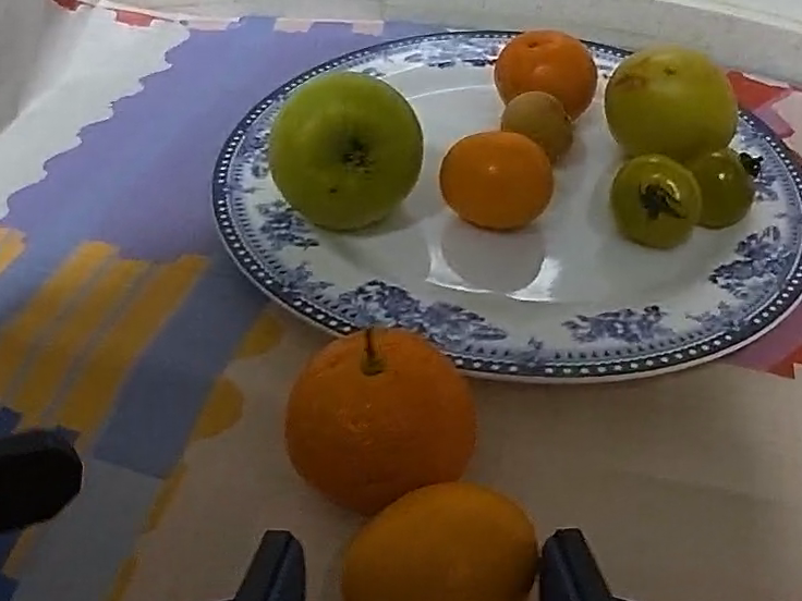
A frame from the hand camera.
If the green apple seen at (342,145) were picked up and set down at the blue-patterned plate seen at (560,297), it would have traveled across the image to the right.
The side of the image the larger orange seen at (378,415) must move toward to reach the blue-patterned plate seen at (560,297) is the right.
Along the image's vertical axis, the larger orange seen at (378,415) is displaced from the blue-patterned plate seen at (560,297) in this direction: down.
